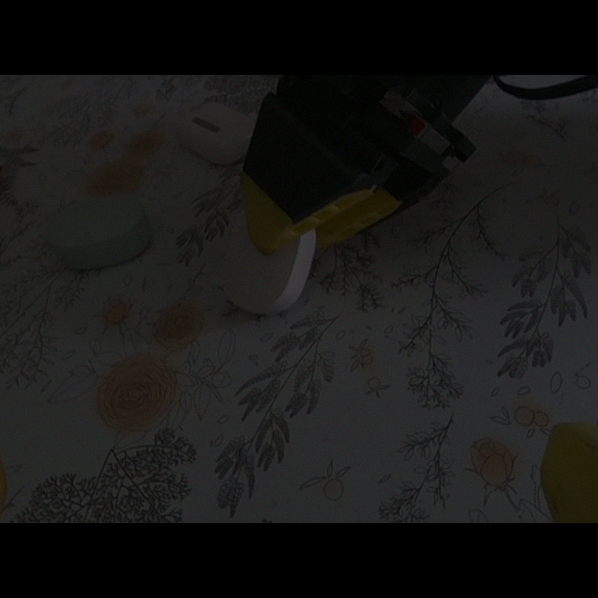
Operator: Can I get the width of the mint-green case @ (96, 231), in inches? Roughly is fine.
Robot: Somewhere near 2 in.
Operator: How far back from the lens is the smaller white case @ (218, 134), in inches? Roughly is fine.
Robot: Looks like 14 in.
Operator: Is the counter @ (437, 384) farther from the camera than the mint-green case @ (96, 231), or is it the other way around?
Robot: The mint-green case, by depth.
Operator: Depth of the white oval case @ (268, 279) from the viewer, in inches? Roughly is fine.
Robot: Its depth is about 11 in.
